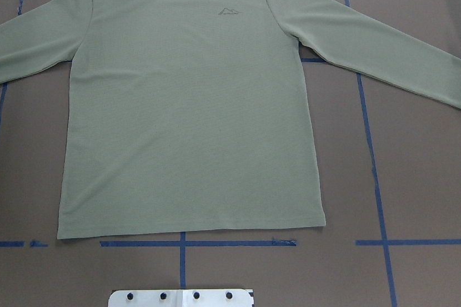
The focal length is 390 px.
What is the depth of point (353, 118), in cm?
85.5
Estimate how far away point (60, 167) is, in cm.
80.7
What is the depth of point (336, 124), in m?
0.852
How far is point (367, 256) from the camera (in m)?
0.755
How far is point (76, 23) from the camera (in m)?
0.928
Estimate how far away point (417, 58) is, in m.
0.905
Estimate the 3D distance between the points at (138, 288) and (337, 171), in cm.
46.1
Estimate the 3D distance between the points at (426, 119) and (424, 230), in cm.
23.9
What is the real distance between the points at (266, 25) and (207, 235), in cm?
49.9
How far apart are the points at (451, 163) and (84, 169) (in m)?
0.773
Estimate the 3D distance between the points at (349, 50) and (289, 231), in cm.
43.8
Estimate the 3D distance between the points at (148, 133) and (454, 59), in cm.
72.4
